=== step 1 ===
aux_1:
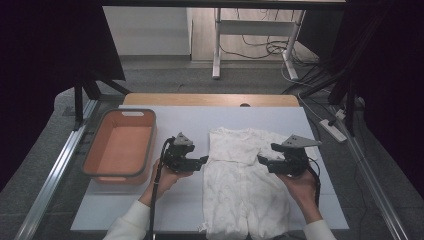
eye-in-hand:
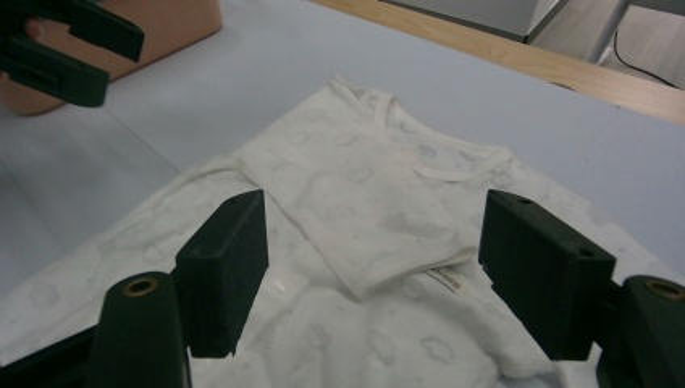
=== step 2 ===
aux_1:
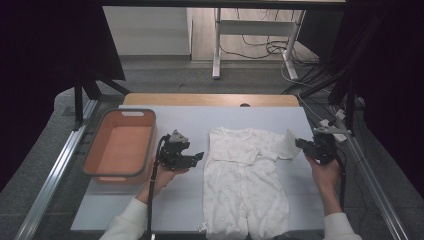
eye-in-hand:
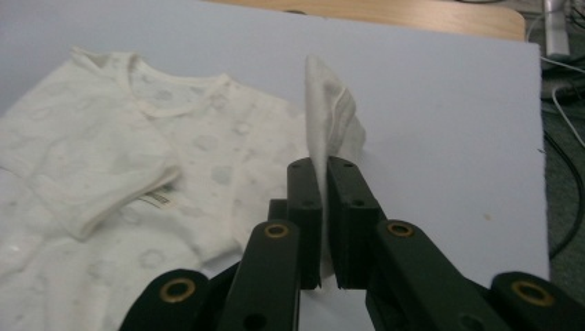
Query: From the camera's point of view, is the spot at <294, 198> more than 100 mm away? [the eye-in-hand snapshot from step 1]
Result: yes
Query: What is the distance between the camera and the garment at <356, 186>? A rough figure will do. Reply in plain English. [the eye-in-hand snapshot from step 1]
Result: Around 247 mm.
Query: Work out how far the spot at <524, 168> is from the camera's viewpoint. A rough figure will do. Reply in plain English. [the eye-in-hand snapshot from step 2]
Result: The depth is 199 mm.
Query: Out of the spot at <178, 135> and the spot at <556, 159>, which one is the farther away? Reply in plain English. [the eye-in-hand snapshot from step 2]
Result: The spot at <556, 159> sits farther back.
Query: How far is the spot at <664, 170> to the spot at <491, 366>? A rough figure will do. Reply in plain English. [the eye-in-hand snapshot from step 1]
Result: About 212 mm.
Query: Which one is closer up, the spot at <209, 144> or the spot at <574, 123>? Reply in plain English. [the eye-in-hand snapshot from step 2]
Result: The spot at <209, 144>, by the look of it.
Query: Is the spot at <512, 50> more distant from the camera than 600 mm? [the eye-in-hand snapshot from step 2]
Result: no
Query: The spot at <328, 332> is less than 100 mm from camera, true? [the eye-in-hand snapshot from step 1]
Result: no
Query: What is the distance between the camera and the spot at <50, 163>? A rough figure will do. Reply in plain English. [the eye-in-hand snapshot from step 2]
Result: 227 mm, roughly.
